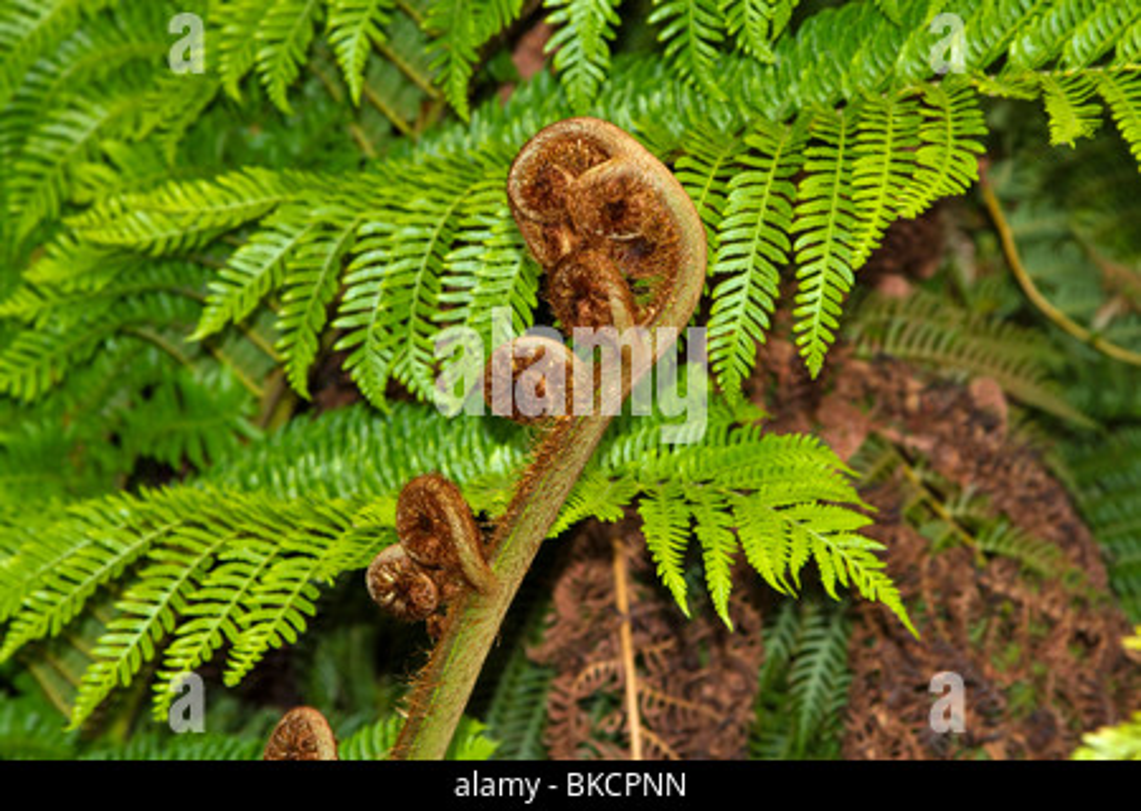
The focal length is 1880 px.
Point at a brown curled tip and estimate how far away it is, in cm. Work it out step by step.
Position in the image: (607, 221)
Edge pixels: (536, 135), (688, 310)
Span in pixels = sqrt((688 - 536)**2 + (310 - 135)**2) = 232 px
Real span ~ 11.4 cm
Distance from the camera = focal length * real span / span in pixels = 1880 * 11.4 / 232 = 92.4 cm
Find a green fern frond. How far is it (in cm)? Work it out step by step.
Position in the image: (825, 234)
Edge pixels: (812, 373), (832, 112)
Span in pixels = sqrt((832 - 812)**2 + (373 - 112)**2) = 262 px
Real span ~ 15.1 cm
Distance from the camera = focal length * real span / span in pixels = 1880 * 15.1 / 262 = 108.4 cm
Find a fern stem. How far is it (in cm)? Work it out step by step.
Position in the image: (548, 465)
Edge pixels: (427, 759), (665, 171)
Span in pixels = sqrt((665 - 427)**2 + (759 - 171)**2) = 634 px
Real span ~ 32.1 cm
Distance from the camera = focal length * real span / span in pixels = 1880 * 32.1 / 634 = 95.2 cm
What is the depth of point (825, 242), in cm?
108.6
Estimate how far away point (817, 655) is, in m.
1.40
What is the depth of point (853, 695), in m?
1.39
